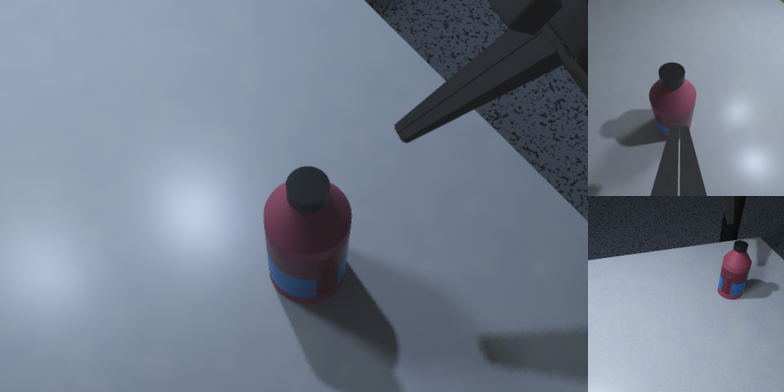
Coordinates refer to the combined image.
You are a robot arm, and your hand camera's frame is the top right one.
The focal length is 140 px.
range to the bottle located at <672, 98> from gripper tips = 6 centimetres
